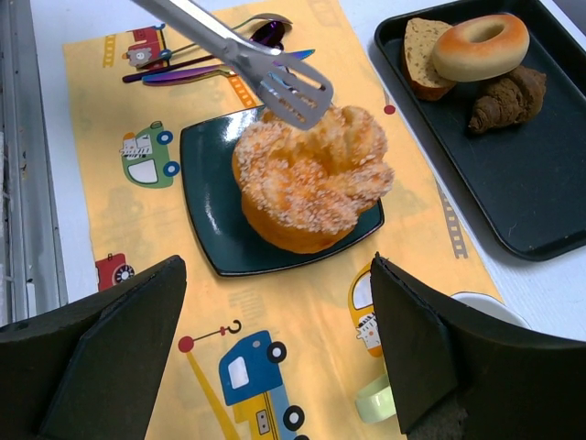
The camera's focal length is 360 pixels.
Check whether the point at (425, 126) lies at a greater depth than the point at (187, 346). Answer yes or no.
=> Yes.
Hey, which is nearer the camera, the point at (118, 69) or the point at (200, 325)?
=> The point at (200, 325).
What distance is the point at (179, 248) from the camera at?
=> 35.3 centimeters.
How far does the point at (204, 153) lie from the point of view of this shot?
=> 37.0 centimeters.
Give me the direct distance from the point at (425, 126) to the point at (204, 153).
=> 25.4 centimeters.
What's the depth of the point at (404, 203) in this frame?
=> 37.8 centimeters.
